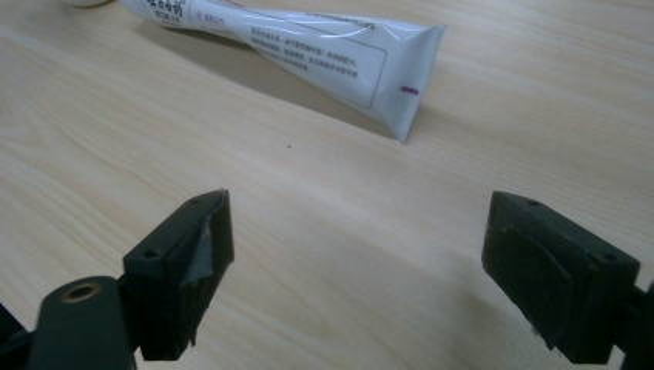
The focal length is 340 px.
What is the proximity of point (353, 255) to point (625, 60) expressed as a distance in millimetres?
150

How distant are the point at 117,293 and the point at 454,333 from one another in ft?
0.339

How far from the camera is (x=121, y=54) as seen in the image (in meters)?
0.211

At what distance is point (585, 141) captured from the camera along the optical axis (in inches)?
5.37

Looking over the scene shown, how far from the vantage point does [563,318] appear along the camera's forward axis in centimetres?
6.7

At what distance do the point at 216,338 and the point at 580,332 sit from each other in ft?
0.376

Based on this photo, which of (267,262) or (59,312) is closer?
(59,312)

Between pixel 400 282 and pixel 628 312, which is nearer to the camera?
pixel 628 312

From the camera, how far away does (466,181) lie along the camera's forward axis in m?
0.137

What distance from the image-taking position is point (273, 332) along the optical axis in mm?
125

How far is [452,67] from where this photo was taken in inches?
6.43

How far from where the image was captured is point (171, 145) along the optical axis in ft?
0.562

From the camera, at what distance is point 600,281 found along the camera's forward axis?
0.200 feet

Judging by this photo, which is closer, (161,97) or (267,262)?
(267,262)

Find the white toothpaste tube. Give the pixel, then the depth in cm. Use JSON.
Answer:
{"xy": [309, 53], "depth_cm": 14.4}

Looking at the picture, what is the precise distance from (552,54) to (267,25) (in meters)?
0.134

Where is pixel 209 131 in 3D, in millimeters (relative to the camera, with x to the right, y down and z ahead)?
(-60, -27, 171)

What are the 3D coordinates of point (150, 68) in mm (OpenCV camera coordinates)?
(-106, -70, 200)
